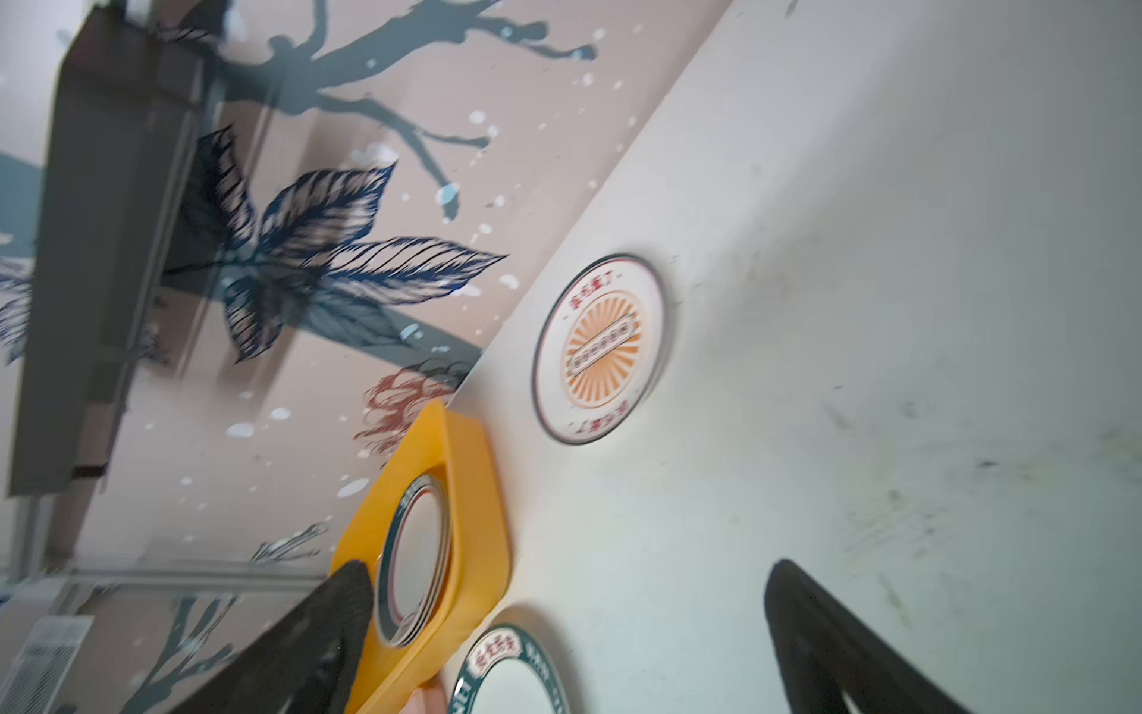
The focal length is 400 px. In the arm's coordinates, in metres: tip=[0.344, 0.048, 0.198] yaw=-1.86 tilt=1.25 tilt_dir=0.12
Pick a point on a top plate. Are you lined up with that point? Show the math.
Top plate: pixel (604, 328)
Spot straight below the gripper: (854, 607)
Offset right in the image ~ -0.135 m
Offset up in the image ~ 0.227 m
Image right, in the arm's axes = (cos(yaw), sin(yaw)) = (cos(-1.86), sin(-1.86)) = (-0.285, -0.958)
Image up, in the arm's axes = (-sin(yaw), cos(yaw)) = (0.958, -0.285)
Move = offset right * image right + offset up * image up = -0.135 * (-0.285, -0.958) + 0.227 * (0.958, -0.285) = (0.256, 0.065) m
New position = tip + move = (0.344, 0.048) + (0.256, 0.065) = (0.600, 0.113) m
Distance to move = sqrt(0.256**2 + 0.065**2) = 0.264 m
Lined up (within 0.02 m)? 0.264 >= 0.02, so no
